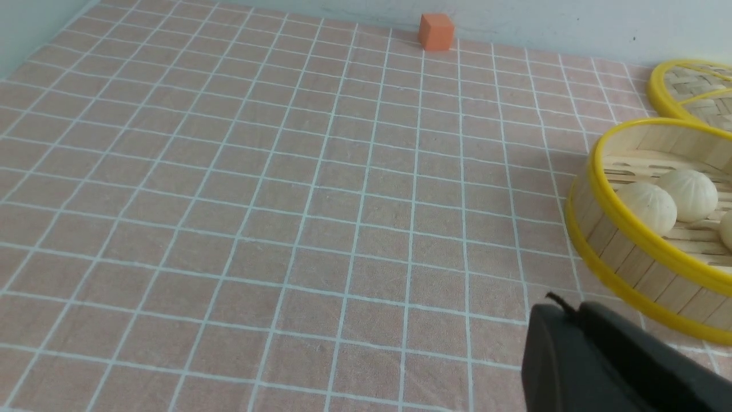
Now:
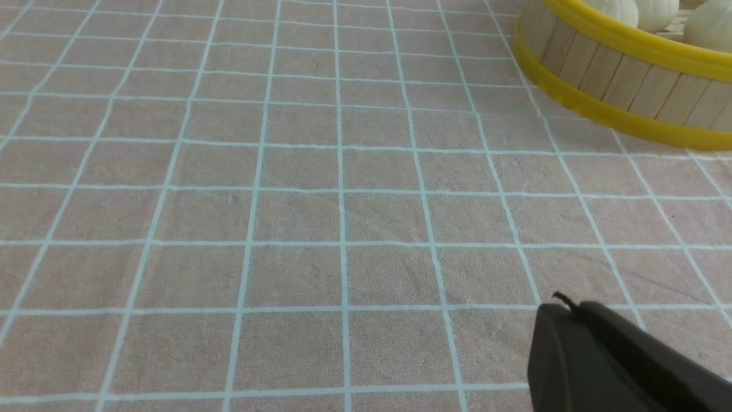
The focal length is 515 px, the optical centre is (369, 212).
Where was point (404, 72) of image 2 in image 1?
[467, 230]
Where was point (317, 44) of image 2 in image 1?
[397, 194]
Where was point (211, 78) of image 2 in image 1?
[312, 223]
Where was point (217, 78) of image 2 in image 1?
[316, 223]
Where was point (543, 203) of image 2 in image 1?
hidden
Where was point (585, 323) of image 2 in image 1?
on the gripper
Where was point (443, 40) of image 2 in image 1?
[504, 198]
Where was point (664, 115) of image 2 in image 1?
[685, 315]
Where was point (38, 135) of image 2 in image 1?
[181, 269]
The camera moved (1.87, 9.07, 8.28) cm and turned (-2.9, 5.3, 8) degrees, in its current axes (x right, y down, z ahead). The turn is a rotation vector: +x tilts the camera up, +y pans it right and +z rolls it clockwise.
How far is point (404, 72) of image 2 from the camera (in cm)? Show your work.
Same point in image 1: (467, 230)
Lens distortion: small
Without the rotation = (467, 230) rotated by (2.9, -5.3, -8) degrees = (418, 194)
Shift in y = 194 - 72 = 122 px
Pixels from centre = 194 - 212 = -18 px
Depth = (focal length * move down - pixels from centre * move ahead) / shift = (515 * 9.07 - (-18) * 8.28) / 122 = (4671.05 - (-149.04)) / 122 = 4820.09 / 122 = 39.5 cm
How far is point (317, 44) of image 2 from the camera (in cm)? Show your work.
Same point in image 1: (397, 194)
Lens distortion: small
Without the rotation = (397, 194) rotated by (2.9, -5.3, -8) degrees = (345, 168)
Shift in y = 168 - 44 = 124 px
Pixels from centre = 168 - 212 = -44 px
Depth = (focal length * move down - pixels from centre * move ahead) / shift = (515 * 9.07 - (-44) * 8.28) / 124 = (4671.05 - (-364.32)) / 124 = 5035.37 / 124 = 40.6 cm
